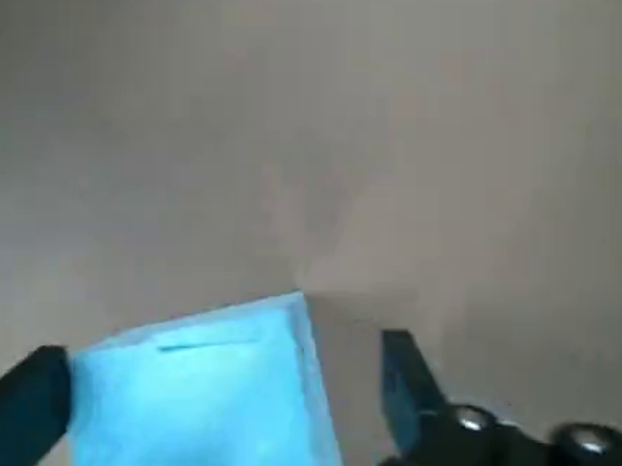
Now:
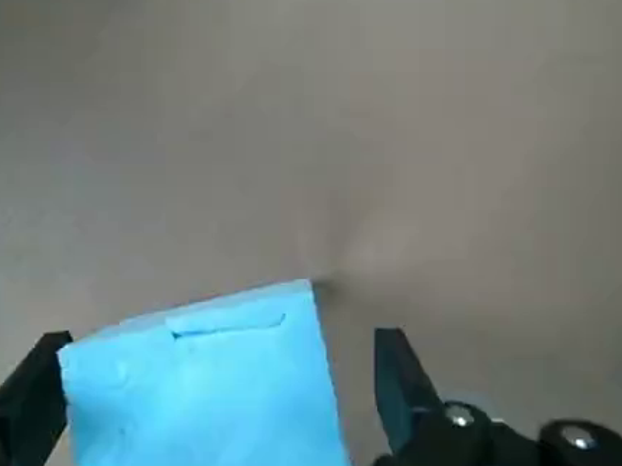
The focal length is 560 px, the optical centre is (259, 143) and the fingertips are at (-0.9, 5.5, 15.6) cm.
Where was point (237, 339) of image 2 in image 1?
[221, 353]
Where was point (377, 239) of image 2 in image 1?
[365, 249]
